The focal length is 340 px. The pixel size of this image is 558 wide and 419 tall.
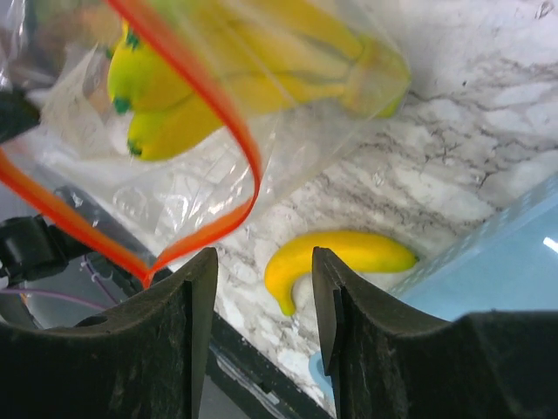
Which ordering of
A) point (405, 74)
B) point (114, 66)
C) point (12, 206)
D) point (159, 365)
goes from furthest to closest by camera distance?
point (12, 206)
point (405, 74)
point (114, 66)
point (159, 365)

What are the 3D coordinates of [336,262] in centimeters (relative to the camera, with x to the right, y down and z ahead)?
(2.0, 1.8, 12.0)

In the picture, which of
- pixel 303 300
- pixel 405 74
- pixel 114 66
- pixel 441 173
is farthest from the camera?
pixel 303 300

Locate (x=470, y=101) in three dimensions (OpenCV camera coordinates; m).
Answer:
(0.128, -0.074, 0.230)

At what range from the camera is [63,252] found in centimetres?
50.3

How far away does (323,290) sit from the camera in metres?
0.113

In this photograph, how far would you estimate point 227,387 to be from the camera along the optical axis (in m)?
0.497

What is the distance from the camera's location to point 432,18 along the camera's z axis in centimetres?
22.8

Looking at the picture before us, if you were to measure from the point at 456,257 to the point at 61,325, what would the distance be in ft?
3.036

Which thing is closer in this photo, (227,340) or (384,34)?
(384,34)

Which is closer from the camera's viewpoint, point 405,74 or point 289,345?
point 405,74

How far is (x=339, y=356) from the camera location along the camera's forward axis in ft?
0.289

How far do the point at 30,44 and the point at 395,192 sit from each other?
24.4 centimetres

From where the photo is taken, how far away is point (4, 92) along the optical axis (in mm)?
131

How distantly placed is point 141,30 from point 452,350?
0.118 m

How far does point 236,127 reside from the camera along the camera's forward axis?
12.7 cm

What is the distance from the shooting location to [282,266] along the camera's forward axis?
323mm

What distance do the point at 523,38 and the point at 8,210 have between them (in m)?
0.901

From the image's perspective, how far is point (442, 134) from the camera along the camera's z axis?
24.6cm

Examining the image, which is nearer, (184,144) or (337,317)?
(337,317)

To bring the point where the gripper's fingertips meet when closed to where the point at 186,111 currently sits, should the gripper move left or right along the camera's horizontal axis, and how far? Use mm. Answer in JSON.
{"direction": "left", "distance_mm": 36}

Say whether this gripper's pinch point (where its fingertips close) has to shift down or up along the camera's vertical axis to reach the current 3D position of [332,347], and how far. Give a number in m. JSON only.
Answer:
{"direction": "down", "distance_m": 0.020}

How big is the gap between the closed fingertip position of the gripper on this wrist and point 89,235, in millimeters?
108

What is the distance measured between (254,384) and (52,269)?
0.329 meters

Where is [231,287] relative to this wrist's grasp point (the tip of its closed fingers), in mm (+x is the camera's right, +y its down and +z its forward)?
(-54, 77, 278)

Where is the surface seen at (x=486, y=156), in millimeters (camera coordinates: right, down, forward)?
(142, -37, 234)
